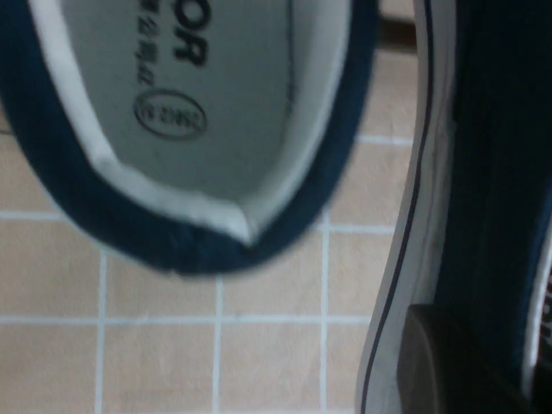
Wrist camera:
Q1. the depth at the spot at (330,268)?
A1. 24 centimetres

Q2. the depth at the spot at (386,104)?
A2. 25 centimetres

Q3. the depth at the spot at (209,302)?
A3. 22 centimetres

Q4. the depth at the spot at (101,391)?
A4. 21 centimetres

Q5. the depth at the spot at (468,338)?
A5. 10 centimetres

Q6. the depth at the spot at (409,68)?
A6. 25 centimetres

